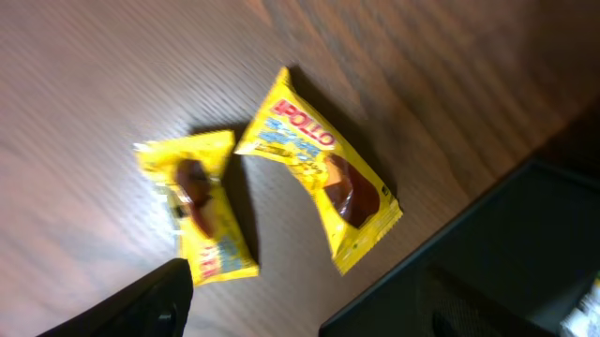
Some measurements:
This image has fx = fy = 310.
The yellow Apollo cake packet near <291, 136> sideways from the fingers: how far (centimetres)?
left: 0.5

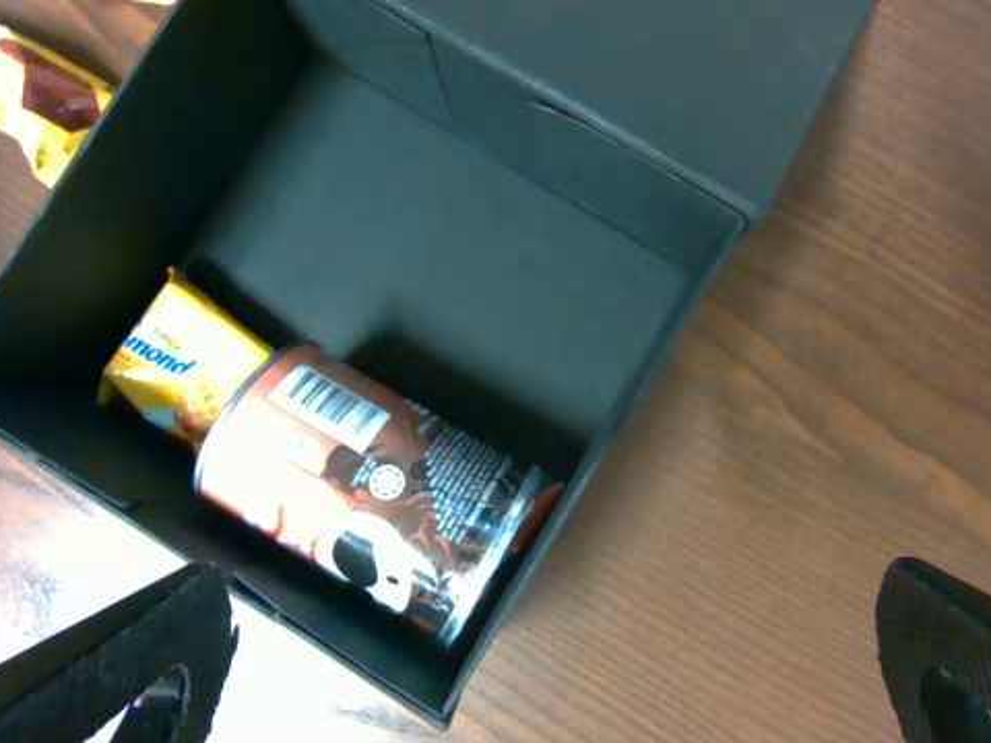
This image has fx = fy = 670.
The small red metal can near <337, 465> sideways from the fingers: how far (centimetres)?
left: 6.7

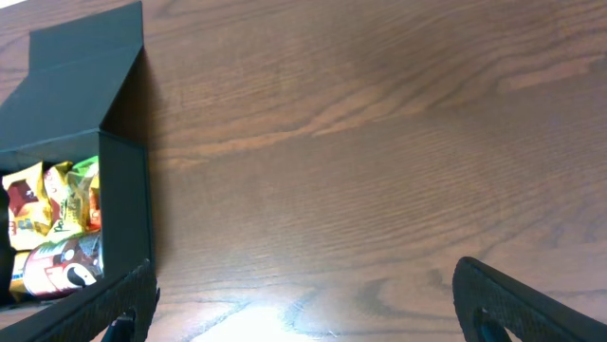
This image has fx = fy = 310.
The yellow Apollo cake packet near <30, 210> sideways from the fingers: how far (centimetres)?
left: 34.4

